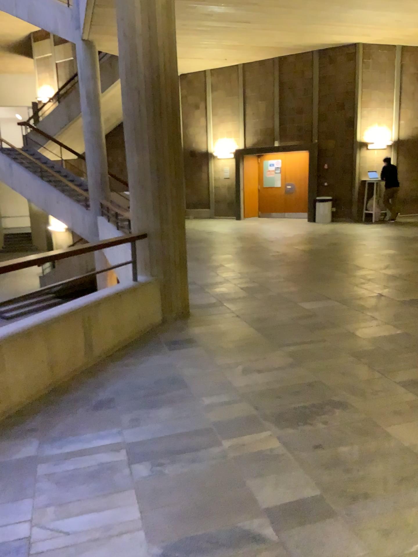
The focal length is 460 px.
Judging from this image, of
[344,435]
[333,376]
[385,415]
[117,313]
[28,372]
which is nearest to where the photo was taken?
[344,435]

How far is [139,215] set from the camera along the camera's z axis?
438 centimetres

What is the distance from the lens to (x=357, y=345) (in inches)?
149

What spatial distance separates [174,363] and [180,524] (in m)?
1.68

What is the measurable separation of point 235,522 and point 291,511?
250 mm

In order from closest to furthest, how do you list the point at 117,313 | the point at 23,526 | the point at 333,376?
the point at 23,526, the point at 333,376, the point at 117,313

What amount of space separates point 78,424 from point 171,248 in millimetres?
2243

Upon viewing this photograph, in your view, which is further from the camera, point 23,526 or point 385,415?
point 385,415

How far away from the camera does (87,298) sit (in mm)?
3709

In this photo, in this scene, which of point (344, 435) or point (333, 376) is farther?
point (333, 376)

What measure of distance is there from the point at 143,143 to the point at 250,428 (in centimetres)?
276

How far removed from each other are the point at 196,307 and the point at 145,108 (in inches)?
80.5

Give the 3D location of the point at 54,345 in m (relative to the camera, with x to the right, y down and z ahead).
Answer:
(-1.08, 0.52, 3.26)

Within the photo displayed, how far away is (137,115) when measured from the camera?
4219 millimetres

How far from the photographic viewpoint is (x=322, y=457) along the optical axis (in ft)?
7.64

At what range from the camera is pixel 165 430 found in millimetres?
2617

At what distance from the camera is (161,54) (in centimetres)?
432

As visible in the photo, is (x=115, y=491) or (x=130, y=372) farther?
(x=130, y=372)

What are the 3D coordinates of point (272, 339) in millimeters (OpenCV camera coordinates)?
(551, 577, 3990)

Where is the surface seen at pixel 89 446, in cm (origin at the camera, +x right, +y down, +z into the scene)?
(-64, 94, 250)

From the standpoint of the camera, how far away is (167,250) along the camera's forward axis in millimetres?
4578

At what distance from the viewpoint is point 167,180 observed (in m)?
4.45

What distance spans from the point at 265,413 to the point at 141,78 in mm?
3085
